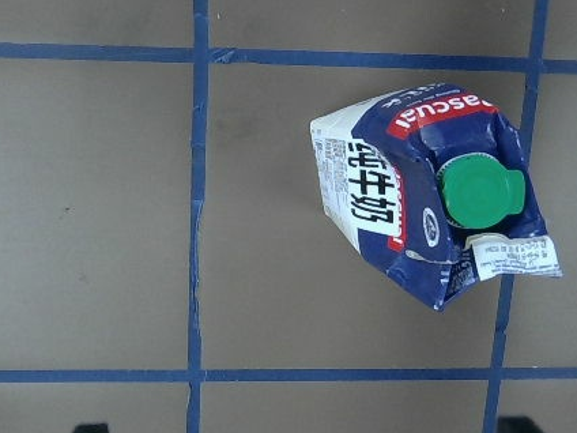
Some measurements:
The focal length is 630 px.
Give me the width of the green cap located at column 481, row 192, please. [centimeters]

approx. 3.5 cm

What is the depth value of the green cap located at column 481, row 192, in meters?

approx. 0.265 m

